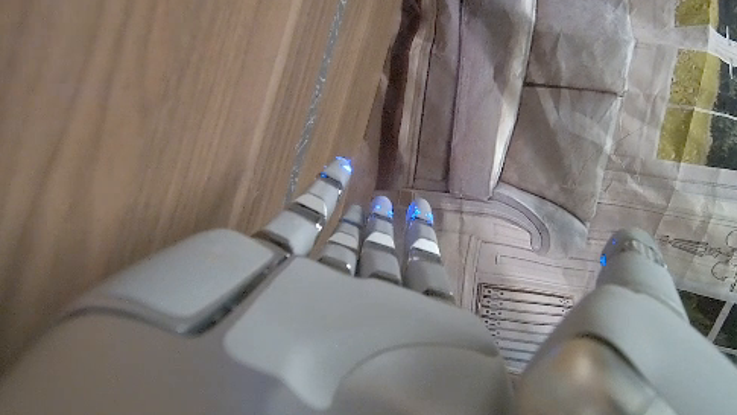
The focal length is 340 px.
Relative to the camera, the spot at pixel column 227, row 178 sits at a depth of 0.209m.
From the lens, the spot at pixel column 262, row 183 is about 0.253m away.
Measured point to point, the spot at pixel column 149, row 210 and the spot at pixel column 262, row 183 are 0.097m apart.
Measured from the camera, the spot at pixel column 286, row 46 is 0.229m away.
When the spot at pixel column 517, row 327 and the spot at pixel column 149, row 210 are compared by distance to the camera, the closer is the spot at pixel column 149, row 210.
